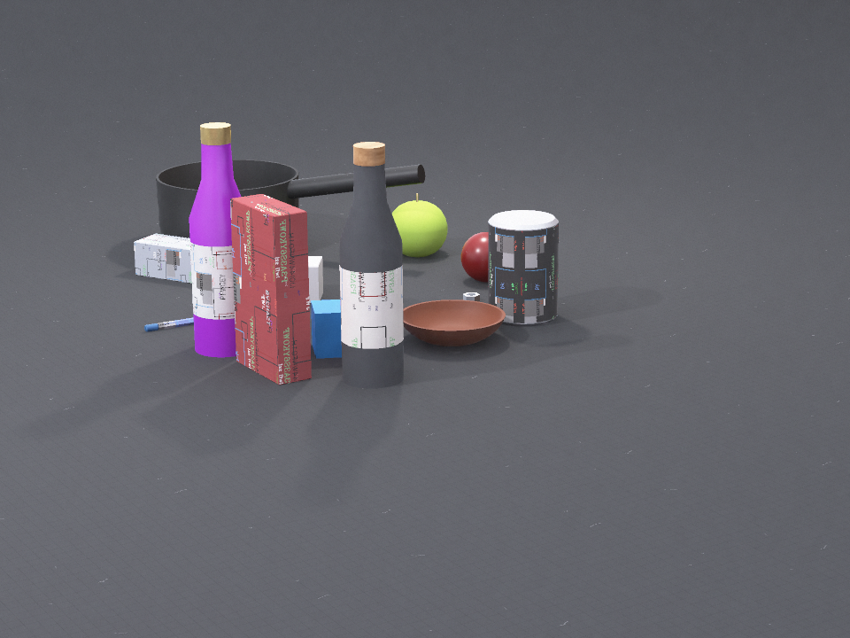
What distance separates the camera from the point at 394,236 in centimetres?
185.7

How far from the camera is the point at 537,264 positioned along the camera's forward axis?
80.74 inches

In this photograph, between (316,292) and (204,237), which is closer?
(204,237)

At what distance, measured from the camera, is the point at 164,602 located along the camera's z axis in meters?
1.430

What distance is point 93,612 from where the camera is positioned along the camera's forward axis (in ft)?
4.644

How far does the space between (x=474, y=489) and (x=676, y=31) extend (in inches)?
99.64

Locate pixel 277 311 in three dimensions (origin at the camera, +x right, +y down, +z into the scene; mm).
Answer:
(-140, -7, 1874)

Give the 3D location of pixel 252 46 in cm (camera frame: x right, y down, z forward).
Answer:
(-33.9, -53.7, 387.7)

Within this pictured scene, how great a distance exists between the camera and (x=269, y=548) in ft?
4.998

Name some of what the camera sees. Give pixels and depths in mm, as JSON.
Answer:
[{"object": "can", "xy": [523, 266], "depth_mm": 2049}, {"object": "bowl", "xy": [452, 322], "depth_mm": 2065}]

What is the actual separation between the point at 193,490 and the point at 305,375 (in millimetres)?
294

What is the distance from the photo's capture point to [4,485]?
1.654m

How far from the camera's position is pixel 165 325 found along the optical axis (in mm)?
2072

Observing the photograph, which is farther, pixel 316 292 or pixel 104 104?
pixel 104 104

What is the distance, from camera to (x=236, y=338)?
195.8 cm

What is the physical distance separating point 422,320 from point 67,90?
1556 millimetres

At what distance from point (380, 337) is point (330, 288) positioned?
357mm
